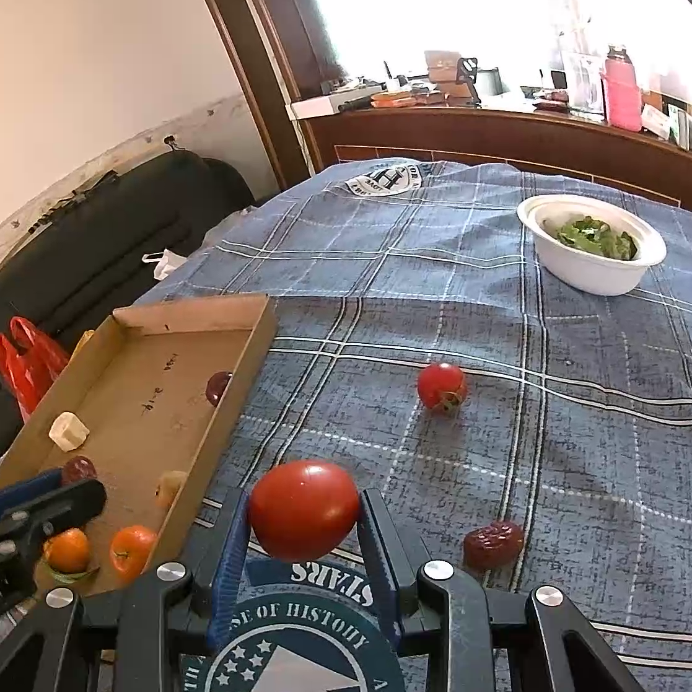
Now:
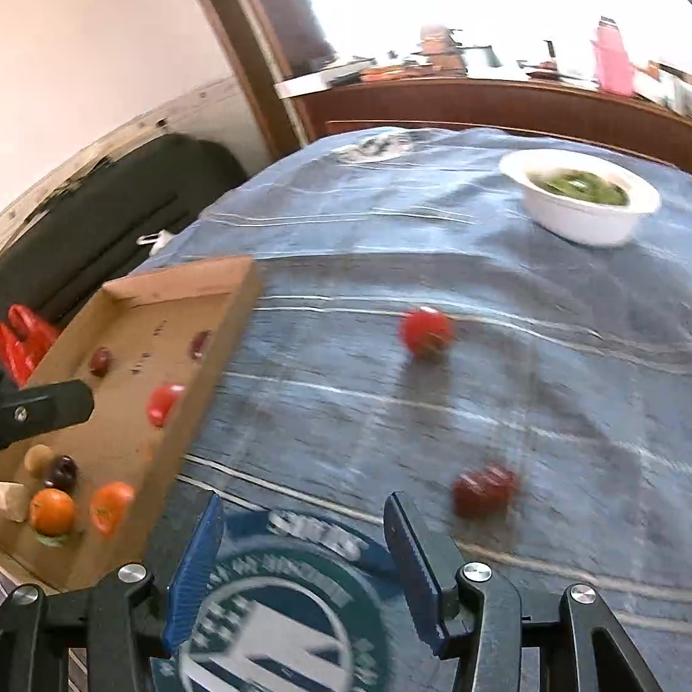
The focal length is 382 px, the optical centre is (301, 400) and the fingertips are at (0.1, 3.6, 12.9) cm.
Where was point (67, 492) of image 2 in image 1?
[81, 529]
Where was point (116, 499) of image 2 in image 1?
[133, 542]
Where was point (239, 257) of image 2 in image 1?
[253, 294]
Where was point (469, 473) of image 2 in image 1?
[479, 527]
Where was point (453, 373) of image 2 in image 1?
[466, 427]
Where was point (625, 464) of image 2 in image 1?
[623, 517]
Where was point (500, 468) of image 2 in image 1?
[508, 523]
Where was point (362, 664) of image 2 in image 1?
out of view
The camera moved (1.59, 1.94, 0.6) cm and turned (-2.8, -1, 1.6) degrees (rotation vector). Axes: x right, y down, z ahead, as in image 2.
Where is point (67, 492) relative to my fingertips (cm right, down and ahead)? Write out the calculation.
In image 1: (81, 529)
Lens distortion: too large to triangulate
Estimated depth ~ 23.6 cm
Right of the camera ~ -17.1 cm
Down from the camera ~ 6.7 cm
Offset = (right, down, depth) - fingertips = (-17.1, 6.7, 23.6) - (0.1, 3.6, 12.9) = (-17.2, 3.1, 10.7) cm
Would closing now pinch that exact spot? no
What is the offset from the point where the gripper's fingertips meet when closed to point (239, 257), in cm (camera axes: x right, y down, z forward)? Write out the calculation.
In image 1: (253, 294)
Lens distortion: too large to triangulate
Estimated depth ~ 31.5 cm
Right of the camera ~ -5.4 cm
Down from the camera ~ -12.5 cm
Offset = (right, down, depth) - fingertips = (-5.4, -12.5, 31.5) - (0.1, 3.6, 12.9) = (-5.5, -16.1, 18.6) cm
Would closing now pinch that exact spot? no
